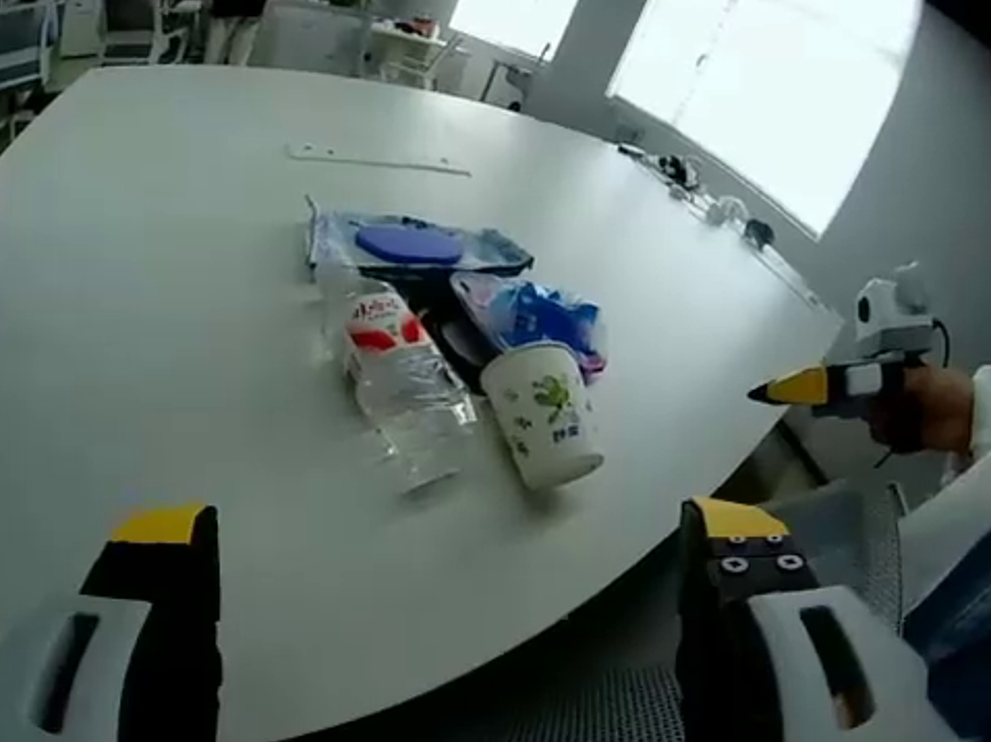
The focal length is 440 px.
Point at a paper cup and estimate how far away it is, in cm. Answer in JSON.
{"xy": [533, 388], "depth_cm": 27.0}
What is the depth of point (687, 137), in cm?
225.1
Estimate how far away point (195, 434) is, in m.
0.218
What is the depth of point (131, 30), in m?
1.658
